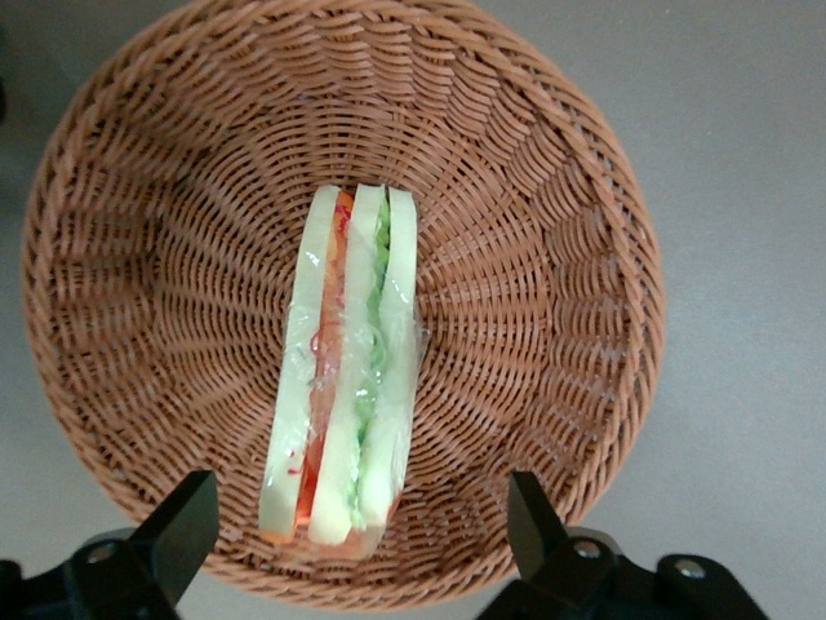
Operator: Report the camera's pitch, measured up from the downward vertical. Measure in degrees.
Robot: 12 degrees
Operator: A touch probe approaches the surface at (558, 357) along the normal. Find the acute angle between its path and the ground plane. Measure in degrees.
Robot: 29 degrees
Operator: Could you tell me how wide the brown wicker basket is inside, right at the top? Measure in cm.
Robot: 27.8 centimetres
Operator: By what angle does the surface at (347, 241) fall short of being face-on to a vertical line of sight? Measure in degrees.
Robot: 45 degrees
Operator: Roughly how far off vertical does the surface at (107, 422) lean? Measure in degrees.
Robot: 36 degrees
